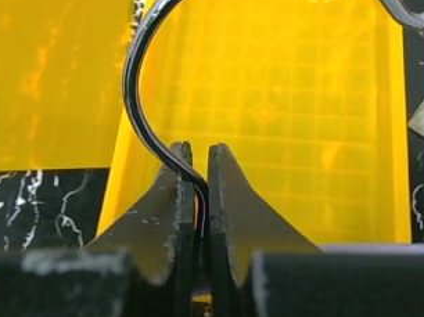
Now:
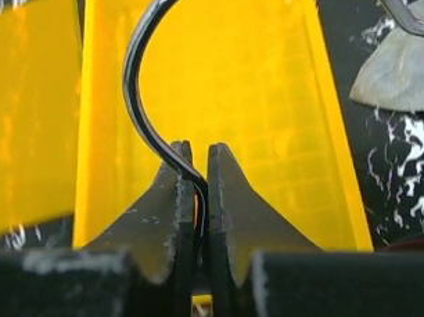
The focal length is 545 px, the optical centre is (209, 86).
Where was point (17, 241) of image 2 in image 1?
[33, 185]
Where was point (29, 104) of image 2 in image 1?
[68, 42]
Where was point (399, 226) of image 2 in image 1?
out of view
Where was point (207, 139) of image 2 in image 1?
[252, 129]
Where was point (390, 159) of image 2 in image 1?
out of view
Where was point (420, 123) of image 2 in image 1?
out of view
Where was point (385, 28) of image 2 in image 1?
out of view
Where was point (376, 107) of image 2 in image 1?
out of view
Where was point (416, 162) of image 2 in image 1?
out of view
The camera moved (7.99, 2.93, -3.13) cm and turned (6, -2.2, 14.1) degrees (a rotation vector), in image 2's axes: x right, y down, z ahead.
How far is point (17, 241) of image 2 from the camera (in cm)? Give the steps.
Same point in image 1: (33, 185)
Lens distortion: small
Corrected for the turn = (33, 185) rotated by (-6, 2.2, -14.1) degrees = (88, 282)
Disparity in x = 88 - 17 = 71 px
Pixels from centre = 88 - 209 = -121 px
Depth = (focal length × move right - pixels from centre × move ahead) / disparity = (545 × 7.99 - (-121) × (-3.13)) / 71 = (4354.55 - 378.73) / 71 = 3975.82 / 71 = 56.0 cm
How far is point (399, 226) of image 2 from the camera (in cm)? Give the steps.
Same point in image 1: out of view, so can't triangulate
Depth ≈ 46.3 cm
